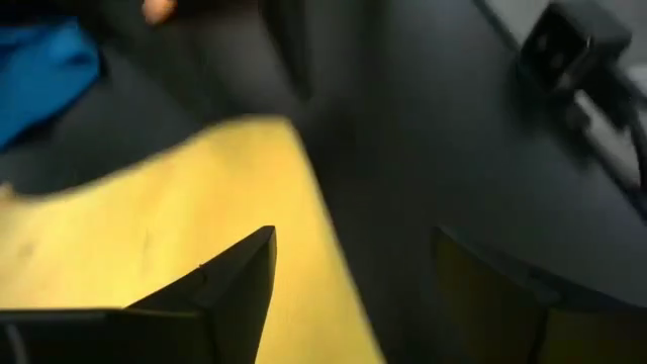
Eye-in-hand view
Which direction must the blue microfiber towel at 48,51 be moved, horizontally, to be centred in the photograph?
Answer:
right
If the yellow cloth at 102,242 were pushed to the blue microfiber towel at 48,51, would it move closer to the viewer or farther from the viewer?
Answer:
farther
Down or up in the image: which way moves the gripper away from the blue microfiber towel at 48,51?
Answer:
down
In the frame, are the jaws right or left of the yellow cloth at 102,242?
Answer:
right
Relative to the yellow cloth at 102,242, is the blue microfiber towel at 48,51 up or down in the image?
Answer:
up
